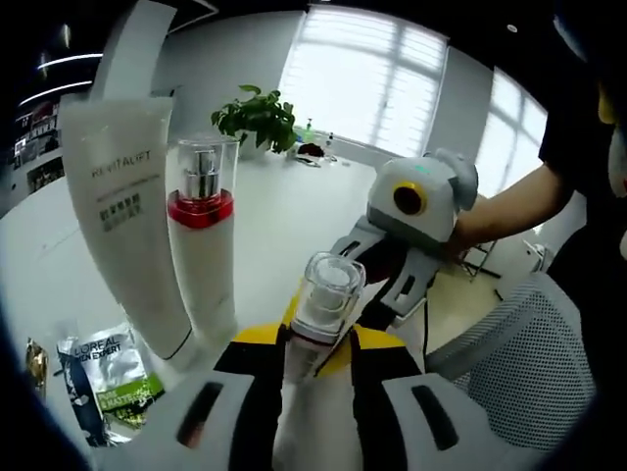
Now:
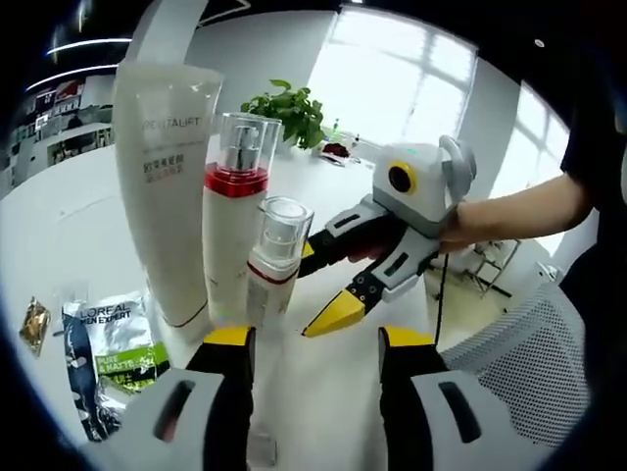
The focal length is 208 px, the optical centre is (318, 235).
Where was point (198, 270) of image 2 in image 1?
[176, 303]
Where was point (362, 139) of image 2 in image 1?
[337, 137]
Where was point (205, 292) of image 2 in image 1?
[188, 321]
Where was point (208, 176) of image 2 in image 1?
[170, 207]
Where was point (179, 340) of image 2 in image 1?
[170, 371]
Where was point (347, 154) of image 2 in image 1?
[322, 153]
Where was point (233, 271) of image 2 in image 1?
[213, 299]
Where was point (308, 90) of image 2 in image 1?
[278, 93]
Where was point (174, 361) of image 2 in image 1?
[169, 390]
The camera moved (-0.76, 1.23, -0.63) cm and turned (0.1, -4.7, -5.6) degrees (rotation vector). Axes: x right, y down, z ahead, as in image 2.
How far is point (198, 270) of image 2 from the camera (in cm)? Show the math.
In image 1: (176, 303)
Lens distortion: too large to triangulate
Estimated depth ≈ 12.1 cm
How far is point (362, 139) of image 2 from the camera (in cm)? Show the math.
In image 1: (337, 137)
Lens distortion: too large to triangulate
Estimated depth ≈ 210.1 cm
